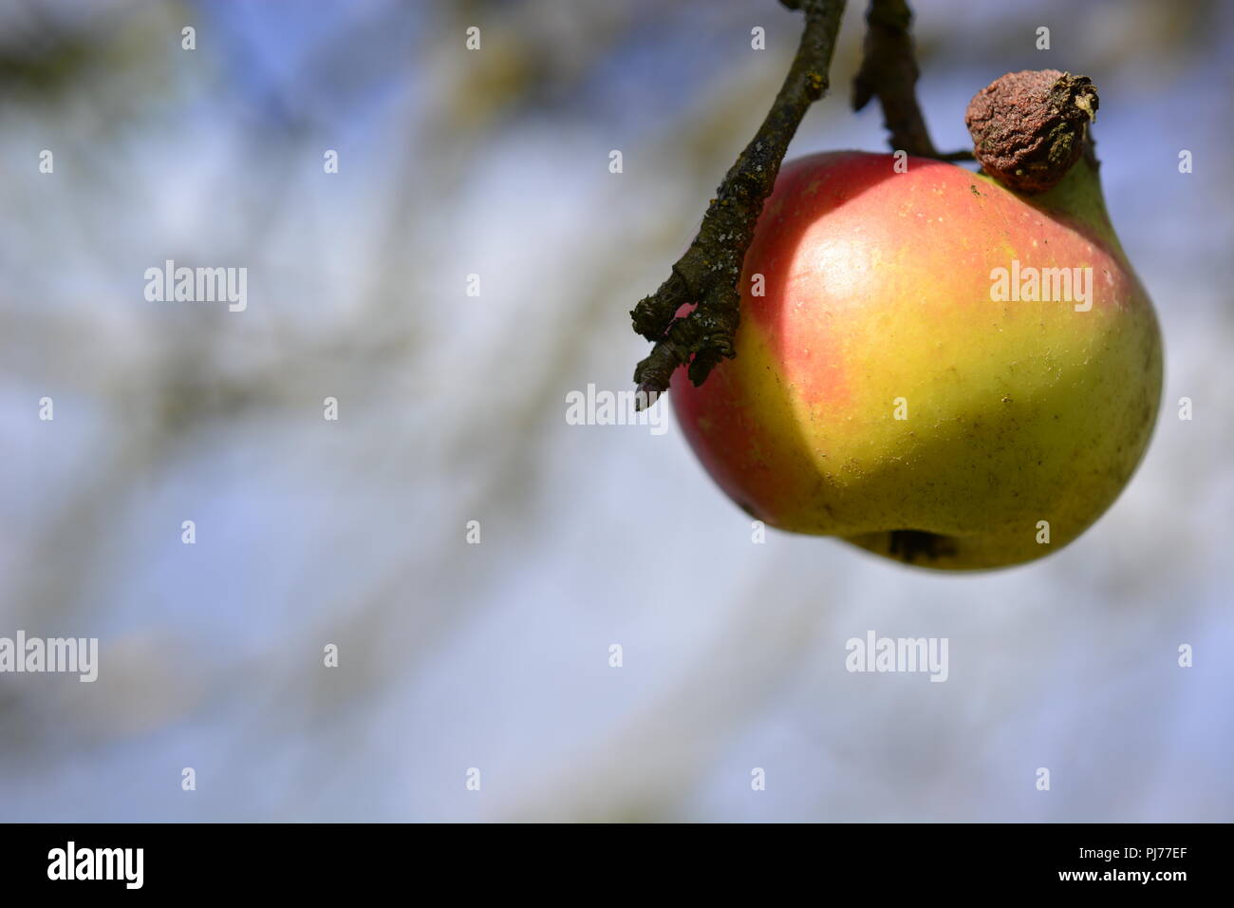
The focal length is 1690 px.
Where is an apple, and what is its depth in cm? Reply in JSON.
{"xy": [930, 362], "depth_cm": 24.3}
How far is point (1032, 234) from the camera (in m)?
0.249
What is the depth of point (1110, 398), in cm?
25.4
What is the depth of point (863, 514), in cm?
25.9
